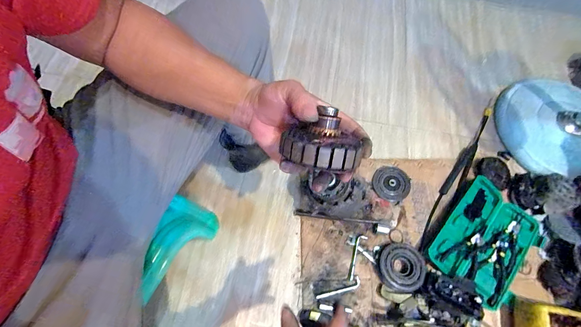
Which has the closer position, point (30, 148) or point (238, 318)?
point (30, 148)

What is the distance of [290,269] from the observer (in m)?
0.736

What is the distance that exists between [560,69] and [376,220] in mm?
984

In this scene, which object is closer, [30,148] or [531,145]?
[30,148]

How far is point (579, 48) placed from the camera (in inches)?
43.60

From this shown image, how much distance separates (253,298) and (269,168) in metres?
0.336

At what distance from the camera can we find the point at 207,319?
2.231ft

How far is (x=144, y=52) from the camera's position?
342 mm

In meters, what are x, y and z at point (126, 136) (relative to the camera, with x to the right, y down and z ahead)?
(-0.231, -0.038, 0.409)

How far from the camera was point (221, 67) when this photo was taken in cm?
34.1

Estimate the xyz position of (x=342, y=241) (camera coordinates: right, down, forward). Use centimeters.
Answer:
(13.7, 20.5, 76.5)

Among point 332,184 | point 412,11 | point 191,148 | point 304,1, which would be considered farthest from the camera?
point 304,1

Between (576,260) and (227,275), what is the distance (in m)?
0.901

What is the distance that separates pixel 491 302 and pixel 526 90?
71.9 cm

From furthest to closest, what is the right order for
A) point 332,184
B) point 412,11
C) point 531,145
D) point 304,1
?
point 304,1
point 412,11
point 531,145
point 332,184

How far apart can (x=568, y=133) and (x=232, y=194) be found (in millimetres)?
1058

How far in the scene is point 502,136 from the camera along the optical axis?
37.73 inches

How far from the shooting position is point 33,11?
280 millimetres

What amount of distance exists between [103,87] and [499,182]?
3.258ft

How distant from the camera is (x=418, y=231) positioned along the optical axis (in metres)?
0.784

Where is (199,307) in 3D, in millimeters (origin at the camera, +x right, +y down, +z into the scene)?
(-218, 343, 692)

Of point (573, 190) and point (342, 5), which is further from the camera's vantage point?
point (342, 5)

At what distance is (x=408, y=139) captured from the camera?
0.909 metres
